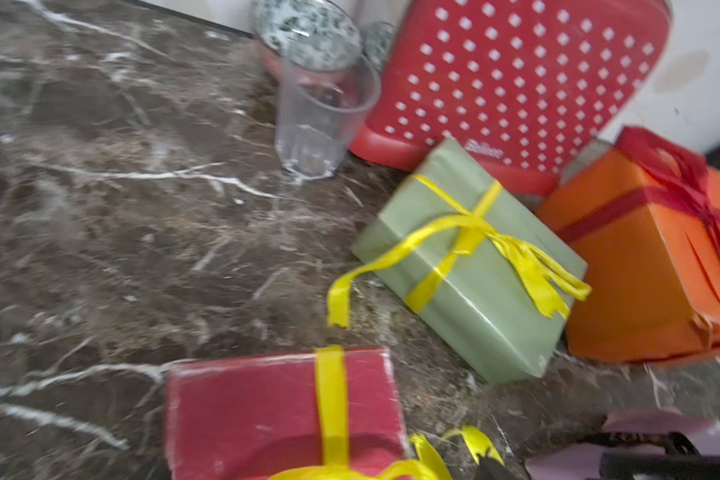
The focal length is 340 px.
1. Sweeping across the image from its right edge, which of the tied red ribbon bow seen at (681, 193) or the yellow ribbon seen at (541, 274) would the gripper draw level with first?
A: the tied red ribbon bow
B: the yellow ribbon
A: the tied red ribbon bow
2. Sweeping your gaze from the left side of the picture, which of the yellow ribbon seen at (541, 274) or the tied red ribbon bow seen at (681, 193) would you notice later?
A: the tied red ribbon bow
B: the yellow ribbon
A: the tied red ribbon bow
3. To tow the dark red paper-wrapped rectangular box seen at (244, 432) toward the nearer side edge of the picture, do you pull it right?
A: yes
B: no
B: no
